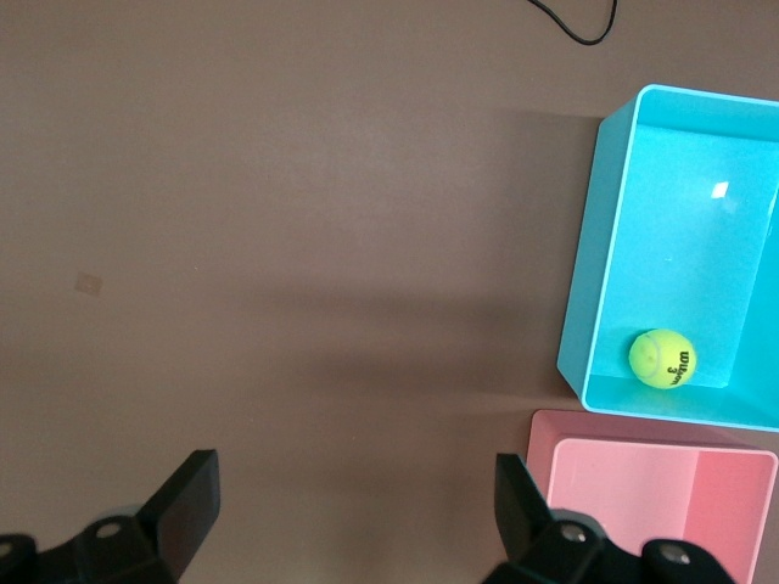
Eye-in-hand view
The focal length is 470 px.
Operator: Are the gripper fingertips closer than 52 centimetres to the blue bin at column 582, row 320?
Robot: yes
